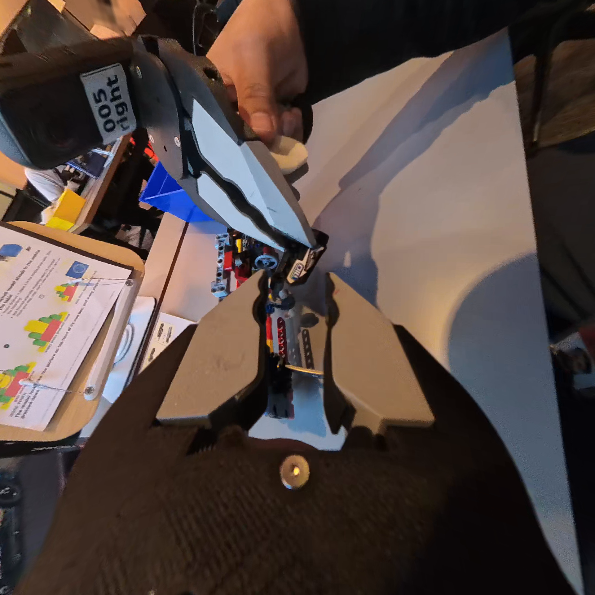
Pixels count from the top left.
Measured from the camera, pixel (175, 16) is 2229 millimetres away.
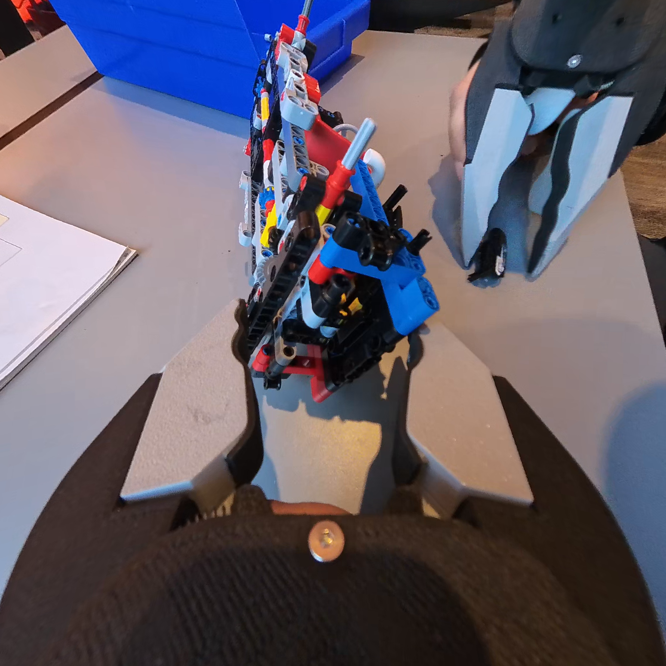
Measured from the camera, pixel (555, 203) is 187 millimetres away.
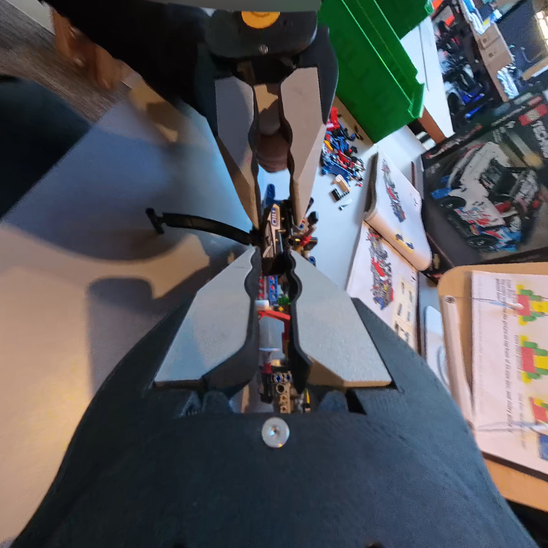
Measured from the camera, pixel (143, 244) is 224 millimetres away.
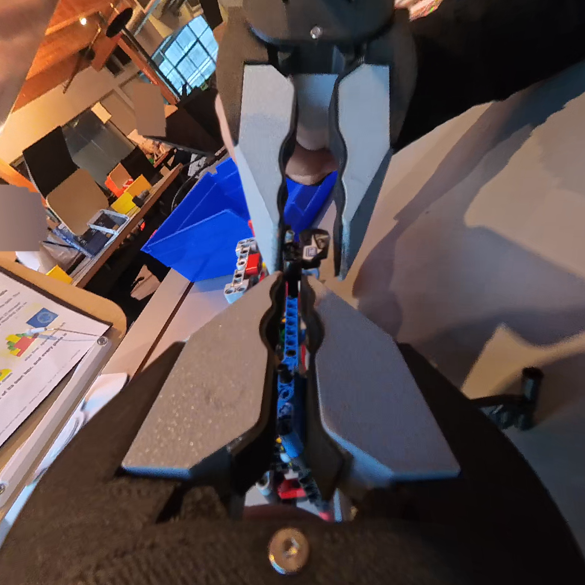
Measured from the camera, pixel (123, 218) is 1970 millimetres away.
